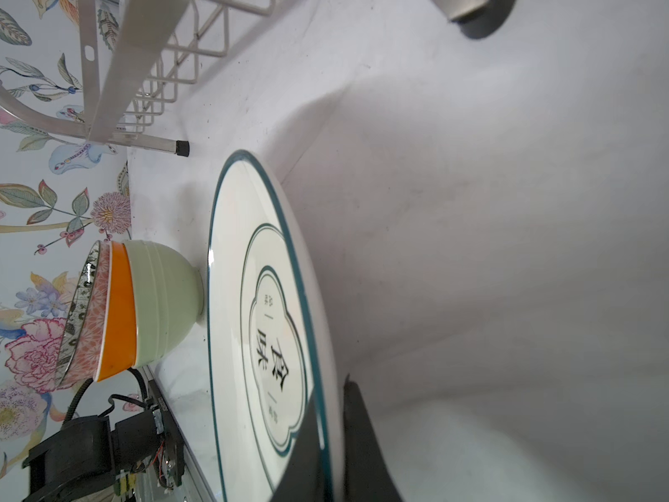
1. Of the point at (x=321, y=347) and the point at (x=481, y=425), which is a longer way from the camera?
The point at (x=481, y=425).
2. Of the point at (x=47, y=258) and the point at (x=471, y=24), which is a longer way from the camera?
The point at (x=47, y=258).
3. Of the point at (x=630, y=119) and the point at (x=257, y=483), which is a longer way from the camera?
The point at (x=257, y=483).
